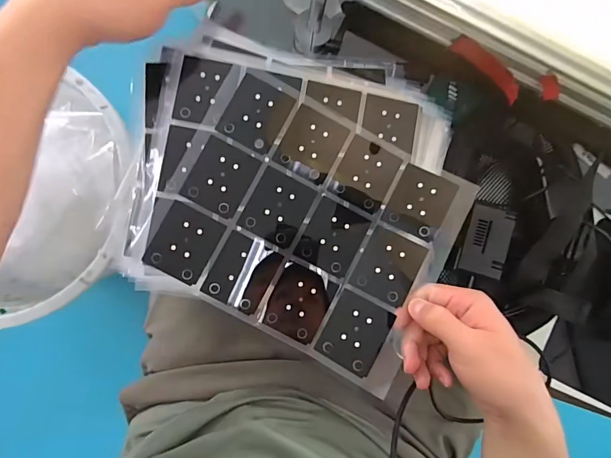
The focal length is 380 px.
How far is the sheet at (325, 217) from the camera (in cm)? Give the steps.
Edge pixels: (151, 134), (444, 265)
True size ≈ 30.3 cm
Size in the image = √((444 − 151)² + (265 − 134)²) = 321 px
Distance = focal length × true size ÷ size in the image = 380 × 30.3 ÷ 321 = 35.9 cm
